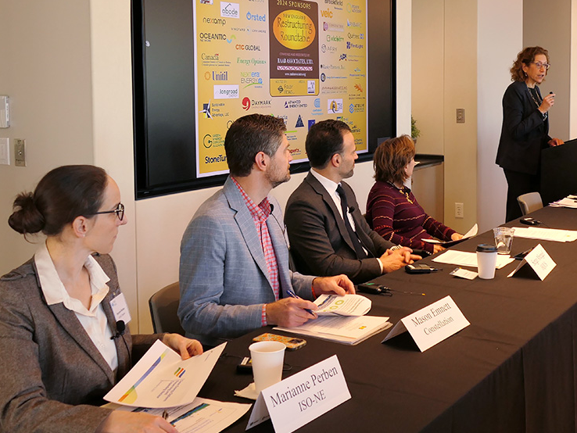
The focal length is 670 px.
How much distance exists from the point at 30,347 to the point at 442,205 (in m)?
5.61

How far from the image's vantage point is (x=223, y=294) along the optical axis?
2245 millimetres

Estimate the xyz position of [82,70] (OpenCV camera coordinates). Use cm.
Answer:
(-84, -59, 274)

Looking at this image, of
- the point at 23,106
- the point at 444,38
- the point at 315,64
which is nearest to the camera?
the point at 23,106

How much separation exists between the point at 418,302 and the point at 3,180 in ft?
6.48

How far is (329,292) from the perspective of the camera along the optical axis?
2.31m

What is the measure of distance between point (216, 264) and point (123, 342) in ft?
1.53

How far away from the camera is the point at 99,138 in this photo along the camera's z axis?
9.08ft

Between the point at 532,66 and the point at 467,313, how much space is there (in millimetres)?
4121

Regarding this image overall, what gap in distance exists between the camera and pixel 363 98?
15.2 feet

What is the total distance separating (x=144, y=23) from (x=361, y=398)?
6.94ft

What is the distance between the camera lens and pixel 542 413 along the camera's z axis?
1892mm

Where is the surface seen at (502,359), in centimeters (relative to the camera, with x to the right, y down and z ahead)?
(53, 36, 168)

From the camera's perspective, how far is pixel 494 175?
6815 millimetres

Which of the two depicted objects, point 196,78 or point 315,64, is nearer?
point 196,78

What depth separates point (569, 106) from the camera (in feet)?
28.5

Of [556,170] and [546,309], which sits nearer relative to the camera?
[546,309]

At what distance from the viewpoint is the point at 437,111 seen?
6558 millimetres

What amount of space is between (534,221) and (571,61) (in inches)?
228

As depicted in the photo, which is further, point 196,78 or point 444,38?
point 444,38

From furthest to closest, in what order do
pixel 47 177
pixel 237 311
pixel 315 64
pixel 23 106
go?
pixel 315 64 → pixel 23 106 → pixel 237 311 → pixel 47 177

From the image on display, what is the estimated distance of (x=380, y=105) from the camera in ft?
15.7

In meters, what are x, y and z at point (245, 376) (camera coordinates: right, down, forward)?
(-0.10, 0.38, 1.59)
